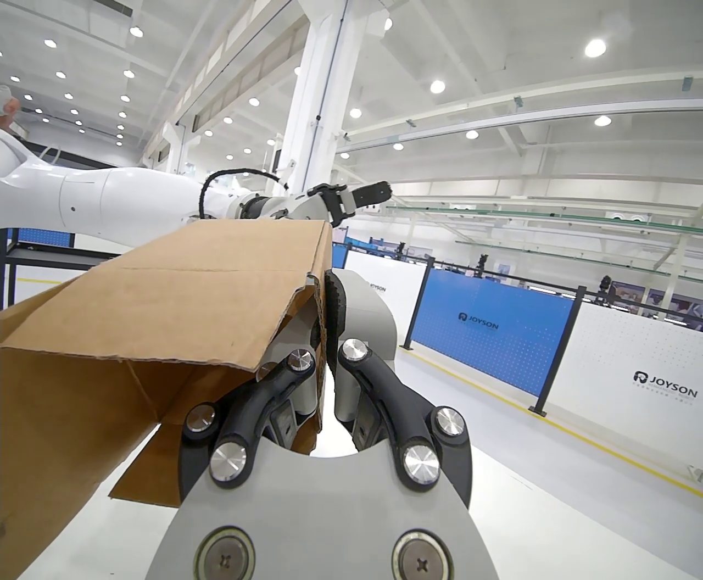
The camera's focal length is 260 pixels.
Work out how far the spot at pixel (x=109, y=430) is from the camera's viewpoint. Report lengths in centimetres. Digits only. 11
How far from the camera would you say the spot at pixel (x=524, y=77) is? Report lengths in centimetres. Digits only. 301
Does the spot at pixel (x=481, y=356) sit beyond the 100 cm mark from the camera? Yes
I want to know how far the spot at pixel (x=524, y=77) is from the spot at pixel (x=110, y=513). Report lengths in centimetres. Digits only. 473
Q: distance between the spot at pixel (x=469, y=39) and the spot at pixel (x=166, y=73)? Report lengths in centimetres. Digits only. 474
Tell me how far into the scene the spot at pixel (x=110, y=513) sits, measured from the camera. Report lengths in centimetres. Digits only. 23
